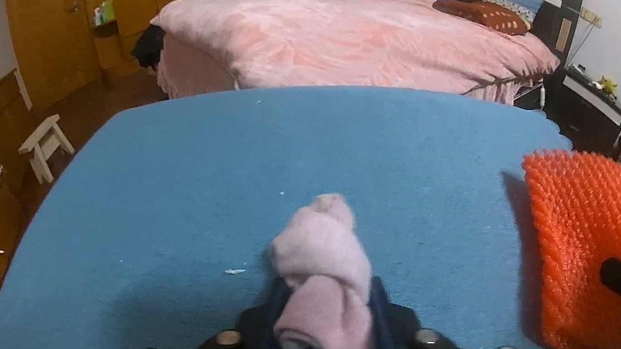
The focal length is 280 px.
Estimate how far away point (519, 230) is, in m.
0.161
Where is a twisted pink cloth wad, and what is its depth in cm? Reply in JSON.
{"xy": [320, 257], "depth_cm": 10.3}
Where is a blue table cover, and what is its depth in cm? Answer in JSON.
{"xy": [179, 194], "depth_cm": 17.3}
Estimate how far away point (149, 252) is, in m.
0.141
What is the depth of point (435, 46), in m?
0.507
